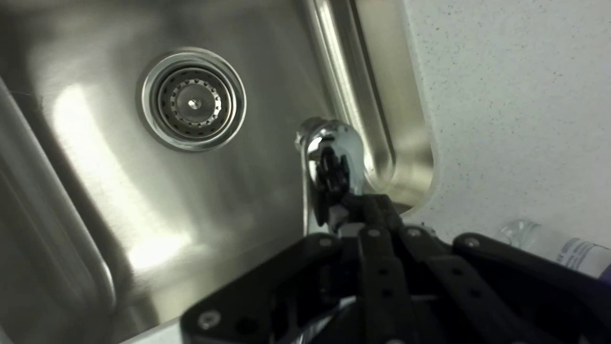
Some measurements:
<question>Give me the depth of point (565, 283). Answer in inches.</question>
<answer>It's about 3.9 inches away.</answer>
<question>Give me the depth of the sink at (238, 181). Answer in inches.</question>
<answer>It's about 16.9 inches away.</answer>
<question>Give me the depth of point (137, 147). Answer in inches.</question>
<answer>It's about 15.4 inches away.</answer>
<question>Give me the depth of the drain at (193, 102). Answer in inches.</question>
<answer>It's about 16.1 inches away.</answer>
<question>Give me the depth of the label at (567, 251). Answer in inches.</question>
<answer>It's about 12.4 inches away.</answer>
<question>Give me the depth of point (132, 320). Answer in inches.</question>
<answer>It's about 14.3 inches away.</answer>
